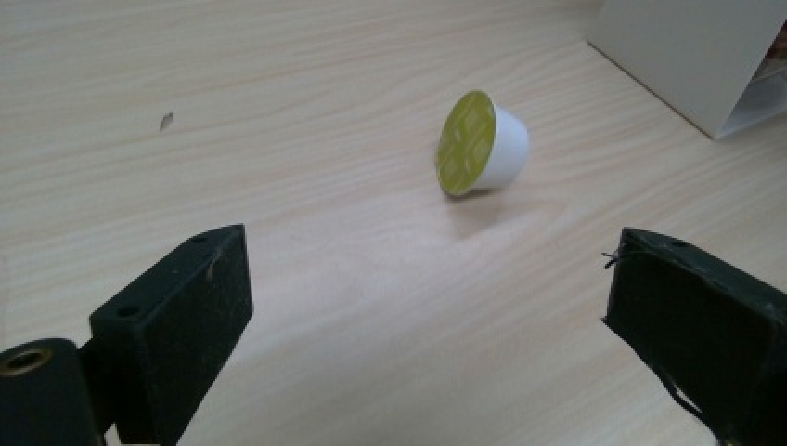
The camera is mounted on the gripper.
Question: I'd like to know which is nearer the camera: the capsule located at <483, 142> or the box located at <689, 56>.
Answer: The capsule.

Question: For a 70 mm opening, is the capsule located at <483, 142> narrow enough? Yes or no?
Answer: Yes.

